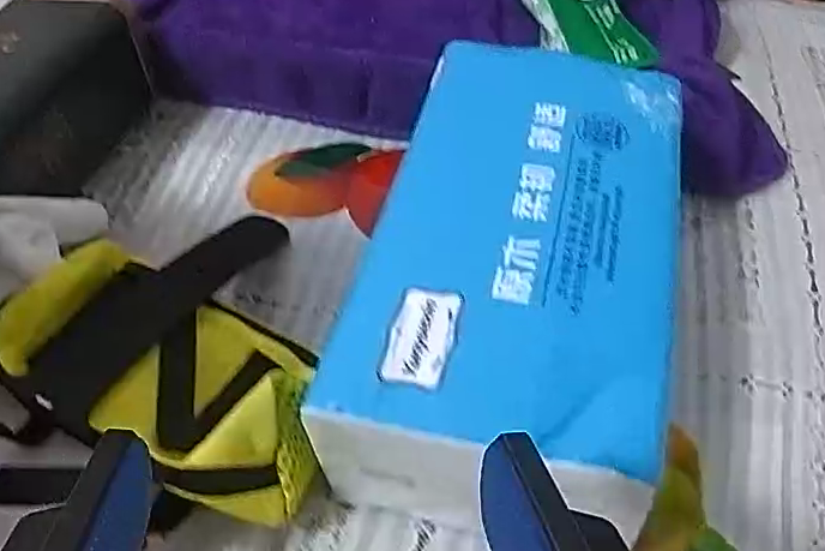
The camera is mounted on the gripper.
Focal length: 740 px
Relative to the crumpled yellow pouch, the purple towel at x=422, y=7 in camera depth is farther.
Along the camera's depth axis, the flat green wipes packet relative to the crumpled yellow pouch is farther.
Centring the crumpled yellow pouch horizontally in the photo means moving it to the right.
